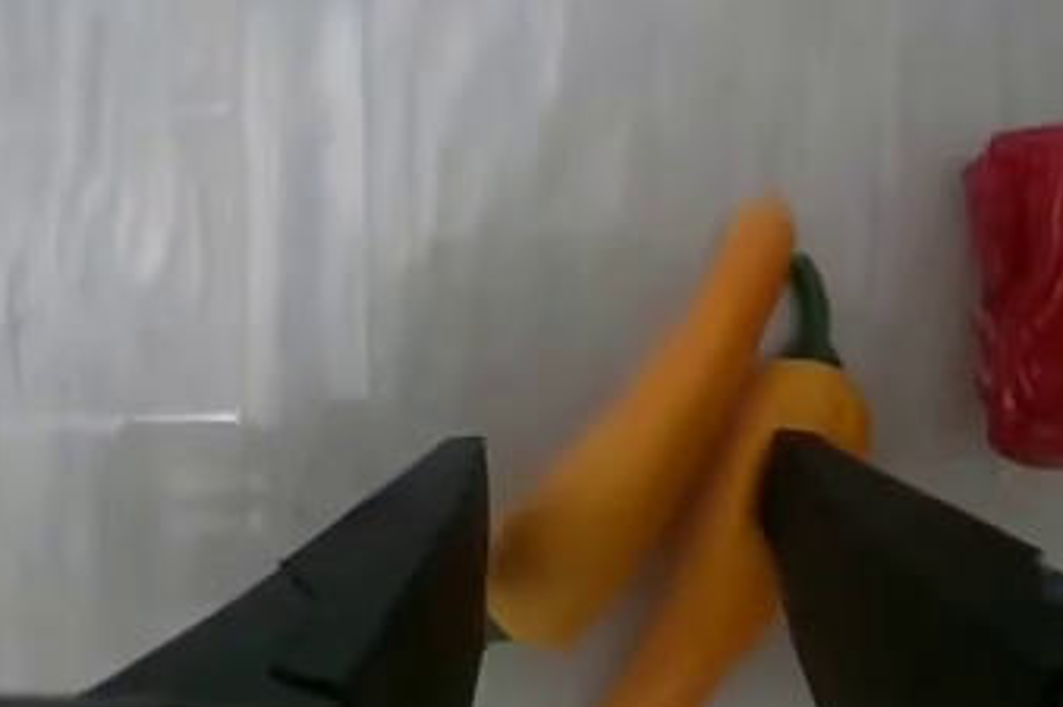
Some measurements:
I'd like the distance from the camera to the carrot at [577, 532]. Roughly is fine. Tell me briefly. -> 10 cm or so.
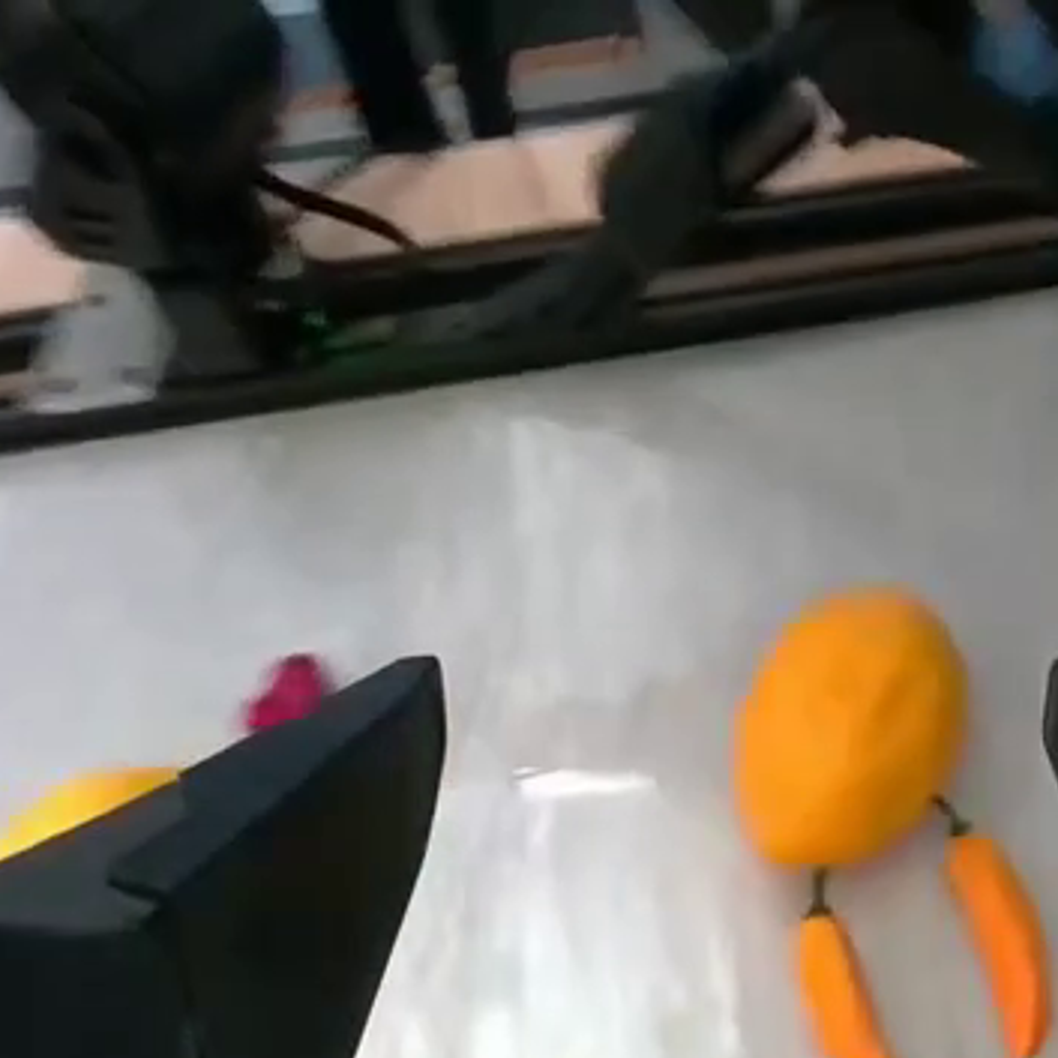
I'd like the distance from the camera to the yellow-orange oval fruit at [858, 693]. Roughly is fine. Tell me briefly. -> 24 cm or so.
